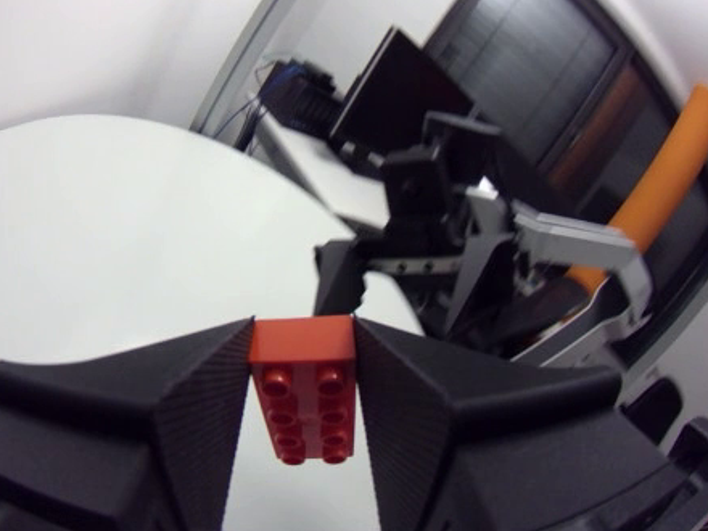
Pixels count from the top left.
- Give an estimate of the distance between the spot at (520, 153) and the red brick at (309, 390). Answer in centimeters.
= 177.3
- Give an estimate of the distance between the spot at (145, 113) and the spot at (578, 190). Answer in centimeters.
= 277.7
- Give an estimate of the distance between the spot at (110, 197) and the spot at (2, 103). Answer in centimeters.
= 29.8
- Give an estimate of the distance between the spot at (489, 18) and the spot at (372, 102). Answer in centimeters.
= 147.7
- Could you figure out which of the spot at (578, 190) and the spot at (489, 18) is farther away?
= spot at (578, 190)
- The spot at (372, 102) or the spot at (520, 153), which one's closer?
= spot at (372, 102)
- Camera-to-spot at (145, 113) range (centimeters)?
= 90.0
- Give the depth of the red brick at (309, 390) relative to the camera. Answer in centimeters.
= 10.7
